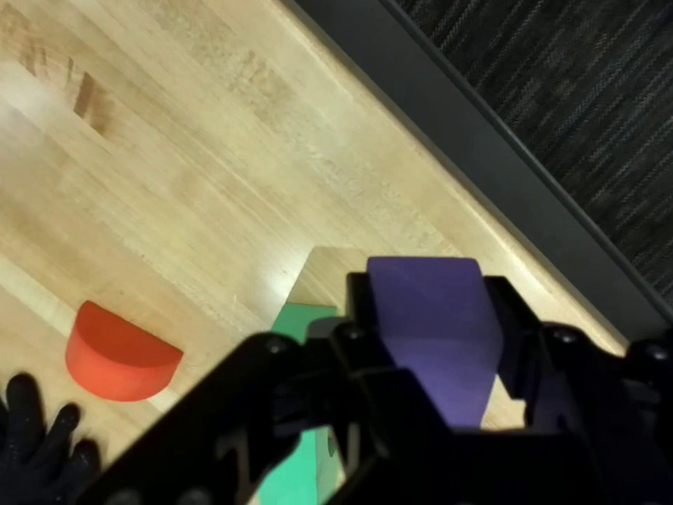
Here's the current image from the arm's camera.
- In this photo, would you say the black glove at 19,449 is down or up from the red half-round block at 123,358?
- Down
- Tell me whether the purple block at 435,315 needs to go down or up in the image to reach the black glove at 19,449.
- Down
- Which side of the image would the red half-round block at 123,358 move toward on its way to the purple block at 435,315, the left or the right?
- Right
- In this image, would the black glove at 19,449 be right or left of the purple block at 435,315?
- Left
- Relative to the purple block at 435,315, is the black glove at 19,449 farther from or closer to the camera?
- Farther
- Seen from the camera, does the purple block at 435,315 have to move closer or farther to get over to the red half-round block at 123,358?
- Farther
